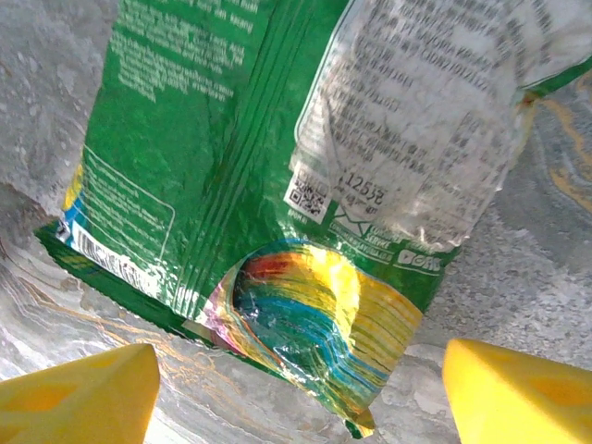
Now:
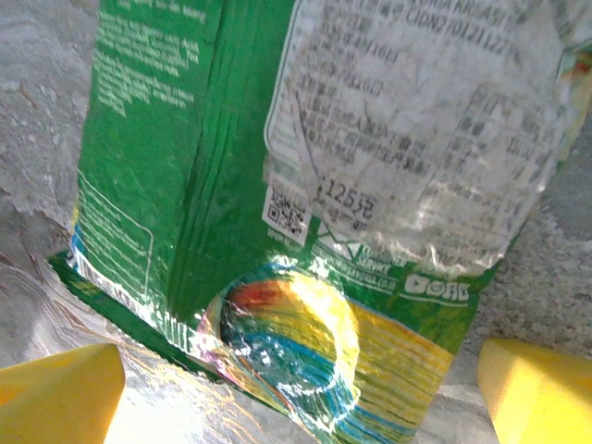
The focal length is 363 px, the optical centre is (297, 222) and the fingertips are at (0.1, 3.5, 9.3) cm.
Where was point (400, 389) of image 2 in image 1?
[384, 340]
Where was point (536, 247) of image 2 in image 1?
[482, 234]
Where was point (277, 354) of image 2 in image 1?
[284, 316]
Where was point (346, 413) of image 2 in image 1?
[340, 361]
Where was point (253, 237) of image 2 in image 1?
[274, 216]
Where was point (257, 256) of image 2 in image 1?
[275, 232]
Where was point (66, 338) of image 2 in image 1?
[29, 315]
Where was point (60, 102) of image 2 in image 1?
[42, 73]
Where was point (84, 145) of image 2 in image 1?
[96, 123]
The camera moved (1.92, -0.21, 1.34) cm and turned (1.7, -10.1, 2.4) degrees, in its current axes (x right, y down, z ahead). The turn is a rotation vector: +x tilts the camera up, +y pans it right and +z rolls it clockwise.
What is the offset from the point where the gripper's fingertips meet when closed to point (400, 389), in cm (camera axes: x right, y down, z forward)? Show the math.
Same point in image 1: (384, 340)
Lens distortion: small
Corrected for the turn = (384, 340) rotated by (-1.7, 10.1, -2.4) degrees = (462, 354)
Disparity in x = 462 - 400 = 62 px
Pixels from centre = 462 - 297 = 165 px
Depth = (focal length * move right - pixels from centre * move ahead) / disparity = (363 * 1.92 - 165 * 1.34) / 62 = (696.96 - 221.1) / 62 = 475.86 / 62 = 7.7 cm
Right of the camera = (x - centre x) * depth / focal length = (400 - 297) * 7.7 / 363 = 2.2 cm
Down from the camera = (y - centre y) * depth / focal length = (389 - 222) * 7.7 / 363 = 3.5 cm
From the fingertips = (right, down, depth) - fingertips = (2.2, 3.5, 7.7) - (0.1, 3.5, 9.3) = (2.1, 0.0, -1.6) cm
Is that point where the fingertips would close? maybe
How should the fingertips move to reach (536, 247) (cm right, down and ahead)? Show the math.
Same point in image 1: (482, 234)
Lens distortion: small
Corrected for the turn = (482, 234) rotated by (-1.7, 10.1, -2.4) degrees = (573, 237)
Disparity in x = 573 - 536 = 37 px
Pixels from centre = 573 - 297 = 276 px
Depth = (focal length * move right - pixels from centre * move ahead) / disparity = (363 * 1.92 - 276 * 1.34) / 37 = (696.96 - 369.84) / 37 = 327.12 / 37 = 8.8 cm
Right of the camera = (x - centre x) * depth / focal length = (536 - 297) * 8.8 / 363 = 5.8 cm
Down from the camera = (y - centre y) * depth / focal length = (247 - 222) * 8.8 / 363 = 0.6 cm
From the fingertips = (right, down, depth) - fingertips = (5.8, 0.6, 8.8) - (0.1, 3.5, 9.3) = (5.7, -2.9, -0.5) cm
Is that point where the fingertips would close? no
